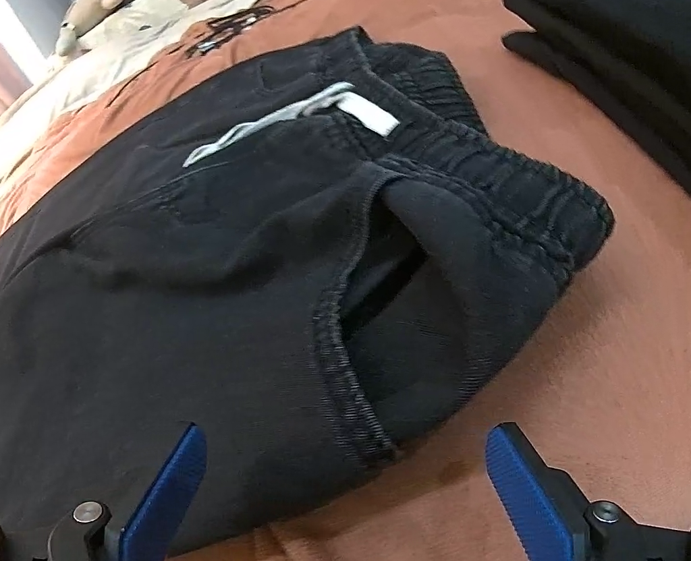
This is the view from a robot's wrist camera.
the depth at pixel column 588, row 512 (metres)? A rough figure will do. 0.07 m
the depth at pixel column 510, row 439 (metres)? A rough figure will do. 0.10 m
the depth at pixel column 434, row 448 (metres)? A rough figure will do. 0.16 m
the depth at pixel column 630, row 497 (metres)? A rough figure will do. 0.12 m
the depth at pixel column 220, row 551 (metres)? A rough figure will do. 0.16 m
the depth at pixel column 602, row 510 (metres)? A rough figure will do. 0.07 m
